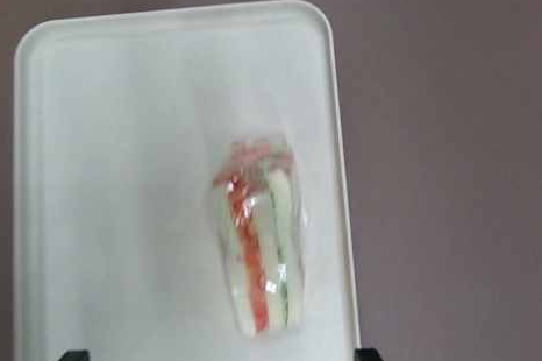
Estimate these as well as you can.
Input: On which side, left or right, of the fingers is the tray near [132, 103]?
A. left
B. right
Output: A
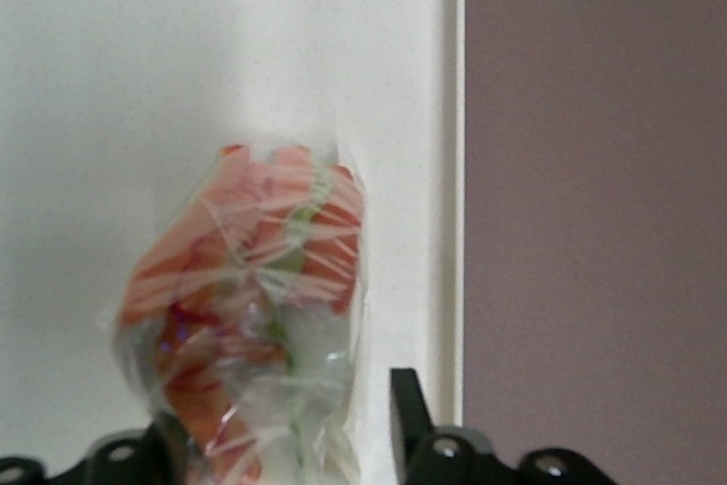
Input: On which side, left or right, of the fingers is the tray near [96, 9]?
A. right
B. left
Output: B
